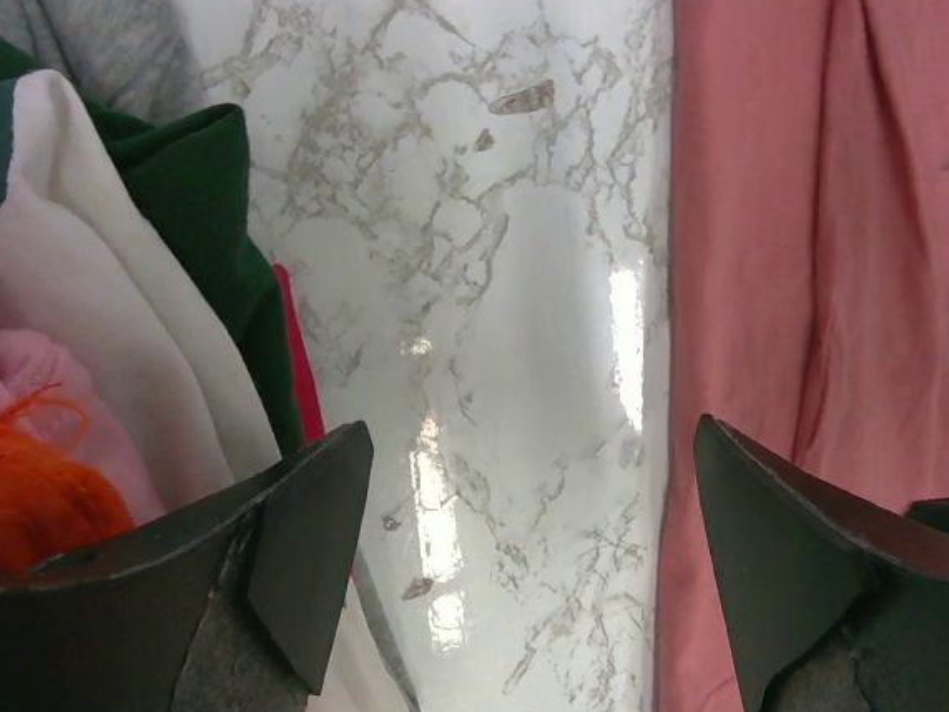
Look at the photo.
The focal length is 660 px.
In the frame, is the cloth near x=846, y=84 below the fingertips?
no

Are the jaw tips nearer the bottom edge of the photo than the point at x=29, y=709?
no

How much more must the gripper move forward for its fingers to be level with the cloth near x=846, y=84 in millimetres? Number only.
195

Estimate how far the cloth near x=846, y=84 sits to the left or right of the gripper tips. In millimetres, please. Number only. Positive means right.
140

